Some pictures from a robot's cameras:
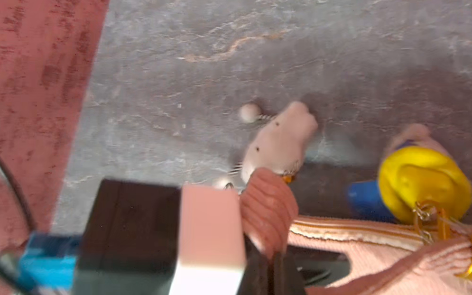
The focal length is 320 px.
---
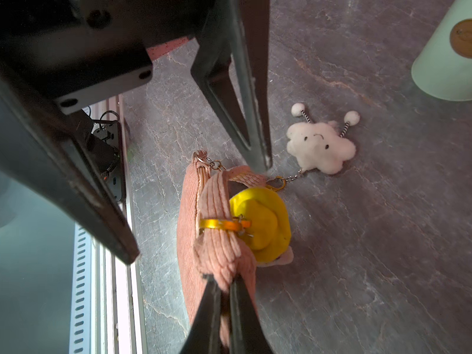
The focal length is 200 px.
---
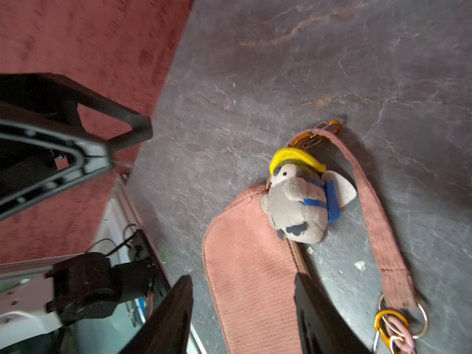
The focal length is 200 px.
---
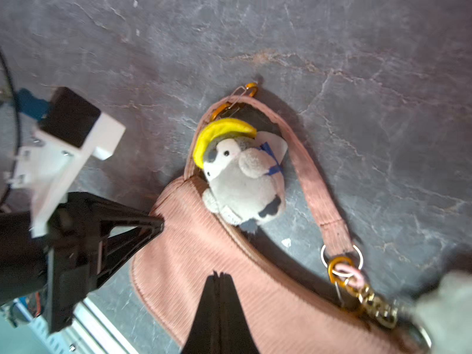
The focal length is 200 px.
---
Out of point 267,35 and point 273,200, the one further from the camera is point 267,35.
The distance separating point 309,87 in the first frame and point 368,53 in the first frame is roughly 7.2 centimeters.
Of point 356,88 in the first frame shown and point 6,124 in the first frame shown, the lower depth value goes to point 356,88 in the first frame shown.
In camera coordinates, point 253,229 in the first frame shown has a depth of 10.6 centimeters.
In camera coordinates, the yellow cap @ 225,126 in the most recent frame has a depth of 15.7 centimeters.
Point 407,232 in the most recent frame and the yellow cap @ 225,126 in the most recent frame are 17.4 centimeters apart.
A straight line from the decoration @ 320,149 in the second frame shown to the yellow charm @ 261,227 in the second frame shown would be 19.8 centimeters long.
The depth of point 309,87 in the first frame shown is 34.5 centimeters.
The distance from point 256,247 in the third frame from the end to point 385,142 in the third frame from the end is 28.5 centimeters.
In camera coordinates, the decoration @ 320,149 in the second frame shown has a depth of 30.0 centimeters.
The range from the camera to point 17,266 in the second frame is 37.8 centimeters.
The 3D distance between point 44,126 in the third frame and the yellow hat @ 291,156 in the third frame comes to 17.8 centimeters.
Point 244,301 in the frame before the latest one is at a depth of 24.5 centimeters.
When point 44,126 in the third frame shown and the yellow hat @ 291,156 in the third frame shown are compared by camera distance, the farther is the yellow hat @ 291,156 in the third frame shown.
